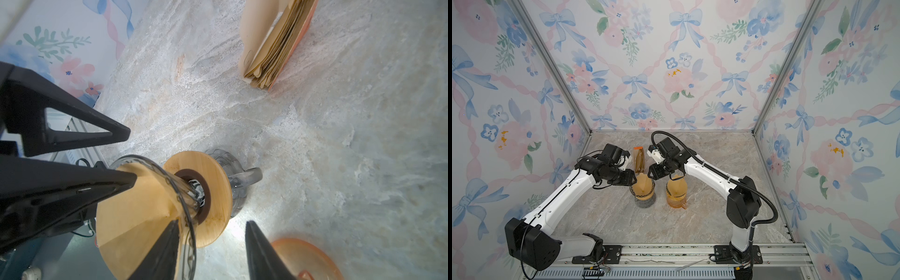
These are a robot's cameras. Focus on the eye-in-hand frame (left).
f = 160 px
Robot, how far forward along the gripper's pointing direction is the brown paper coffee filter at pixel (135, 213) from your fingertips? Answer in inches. 1.8
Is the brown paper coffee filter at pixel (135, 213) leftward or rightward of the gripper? left
